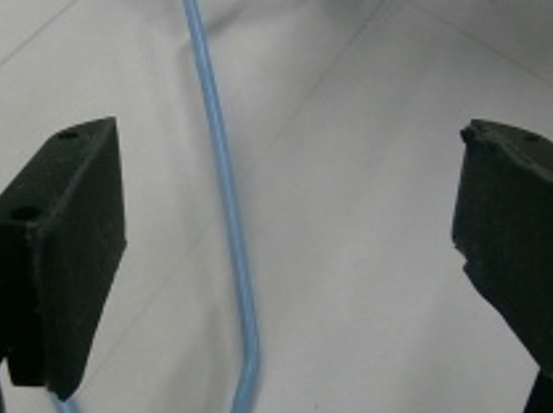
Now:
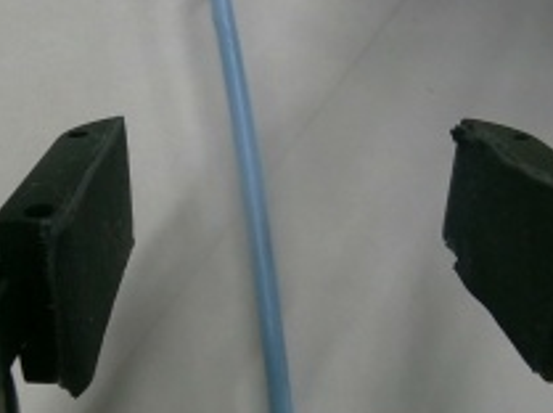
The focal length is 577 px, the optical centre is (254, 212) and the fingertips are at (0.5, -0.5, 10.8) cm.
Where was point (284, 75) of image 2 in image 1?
[253, 105]
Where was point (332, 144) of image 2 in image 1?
[291, 156]
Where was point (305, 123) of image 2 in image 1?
[270, 140]
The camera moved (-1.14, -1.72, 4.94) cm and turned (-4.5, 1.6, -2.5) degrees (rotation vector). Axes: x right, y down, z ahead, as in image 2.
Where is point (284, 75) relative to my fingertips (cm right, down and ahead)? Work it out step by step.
Match in image 1: (253, 105)
Lens distortion: small
Without the rotation = (253, 105) rotated by (4.5, -1.6, 2.5) degrees = (242, 57)
Disparity in x = 242 - 284 = -42 px
Pixels from centre = 242 - 254 = -12 px
Depth = (focal length * move right - pixels from centre * move ahead) / disparity = (577 * (-1.14) - (-12) * 4.94) / (-42) = (-657.78 - (-59.28)) / (-42) = -598.5 / (-42) = 14.2 cm
Right of the camera = (x - centre x) * depth / focal length = (284 - 254) * 14.2 / 577 = 0.7 cm
Down from the camera = (y - centre y) * depth / focal length = (75 - 212) * 14.2 / 577 = -3.4 cm
Offset = (right, down, depth) - fingertips = (0.7, -3.4, 14.2) - (0.5, -0.5, 10.8) = (0.2, -2.9, 3.4) cm
Would closing now pinch that exact spot? no
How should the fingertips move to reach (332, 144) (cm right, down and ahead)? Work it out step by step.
Match in image 1: (291, 156)
Lens distortion: small
Without the rotation = (291, 156) rotated by (4.5, -1.6, 2.5) degrees = (279, 111)
Disparity in x = 279 - 332 = -53 px
Pixels from centre = 279 - 254 = 25 px
Depth = (focal length * move right - pixels from centre * move ahead) / disparity = (577 * (-1.14) - 25 * 4.94) / (-53) = (-657.78 - 123.5) / (-53) = -781.28 / (-53) = 14.7 cm
Right of the camera = (x - centre x) * depth / focal length = (332 - 254) * 14.7 / 577 = 2.0 cm
Down from the camera = (y - centre y) * depth / focal length = (144 - 212) * 14.7 / 577 = -1.7 cm
Offset = (right, down, depth) - fingertips = (2.0, -1.7, 14.7) - (0.5, -0.5, 10.8) = (1.5, -1.2, 3.9) cm
Would closing now pinch that exact spot? no
